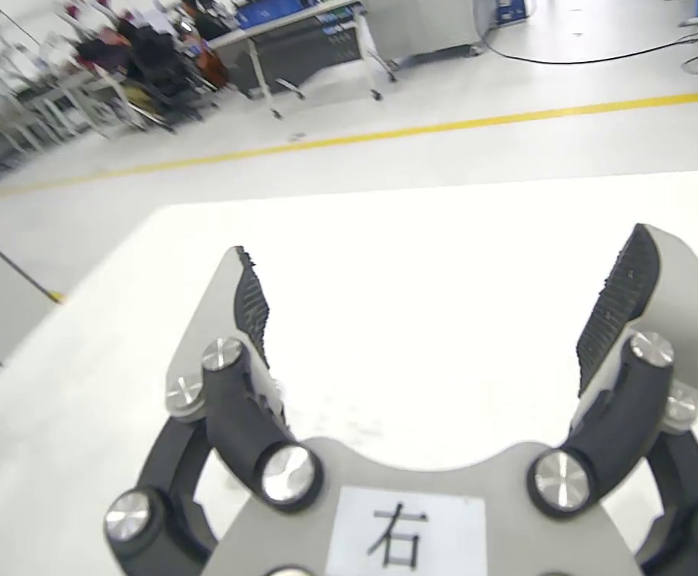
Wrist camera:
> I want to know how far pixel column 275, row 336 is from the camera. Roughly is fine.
Around 17 in.
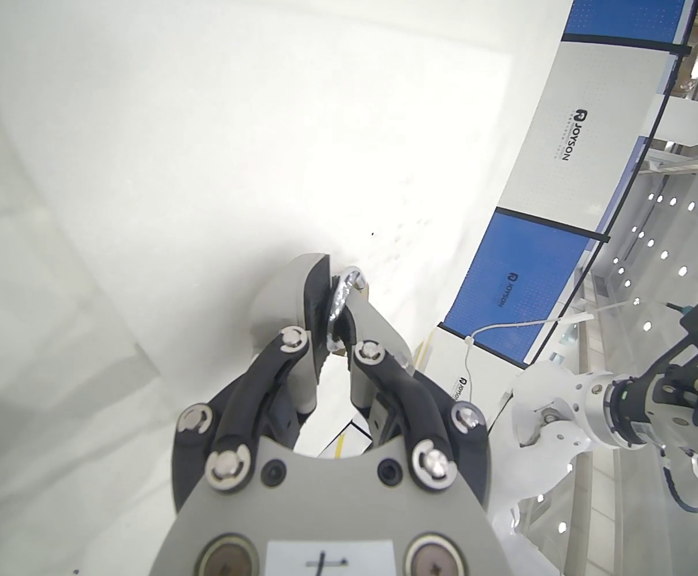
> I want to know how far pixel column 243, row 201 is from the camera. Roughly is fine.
Around 3 in.
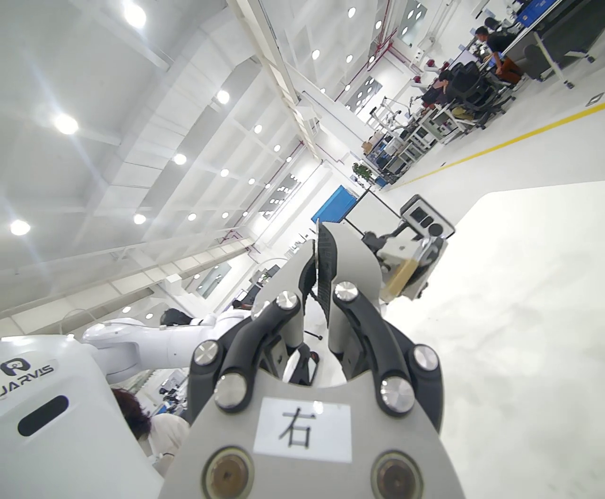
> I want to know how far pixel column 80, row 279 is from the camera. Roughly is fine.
Around 150 in.
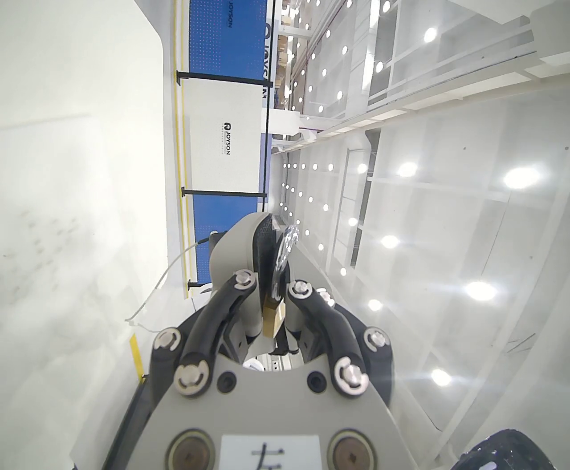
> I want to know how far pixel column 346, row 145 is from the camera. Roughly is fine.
Around 235 in.
